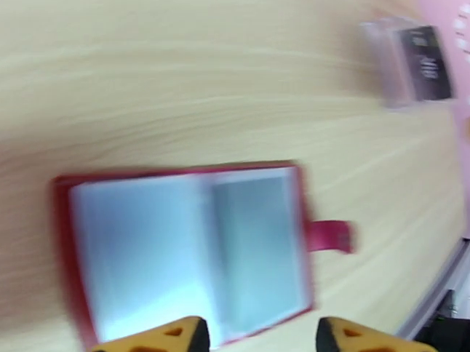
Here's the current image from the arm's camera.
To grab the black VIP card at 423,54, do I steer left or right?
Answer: Right, judging by the image.
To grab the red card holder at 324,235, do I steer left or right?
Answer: Right, judging by the image.
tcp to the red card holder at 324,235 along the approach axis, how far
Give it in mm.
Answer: That'd be 105 mm.
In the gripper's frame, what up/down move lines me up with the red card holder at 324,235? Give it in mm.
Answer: Shift 43 mm down.
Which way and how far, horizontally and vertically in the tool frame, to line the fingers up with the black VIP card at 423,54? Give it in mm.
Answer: Go 191 mm right and 79 mm up.
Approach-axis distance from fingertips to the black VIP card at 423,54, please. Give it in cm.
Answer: 26.7 cm ahead.
